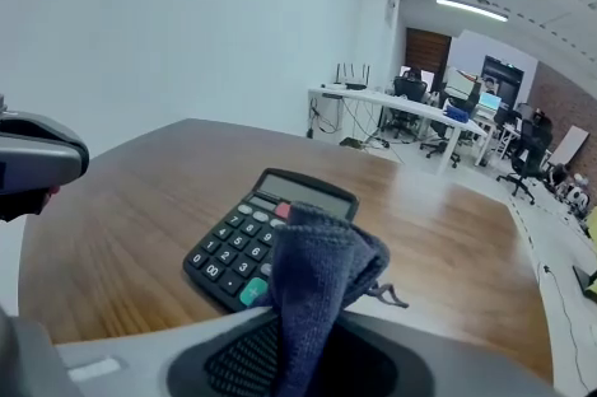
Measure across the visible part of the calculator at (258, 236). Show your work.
Actual size ≈ 14.7 cm
Edge pixels: (200, 286), (323, 182)
Size in the image = √((323 - 200)² + (286 - 182)²) = 161 px
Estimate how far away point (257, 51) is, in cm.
76.1
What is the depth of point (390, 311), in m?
0.144
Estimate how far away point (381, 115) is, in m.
2.780
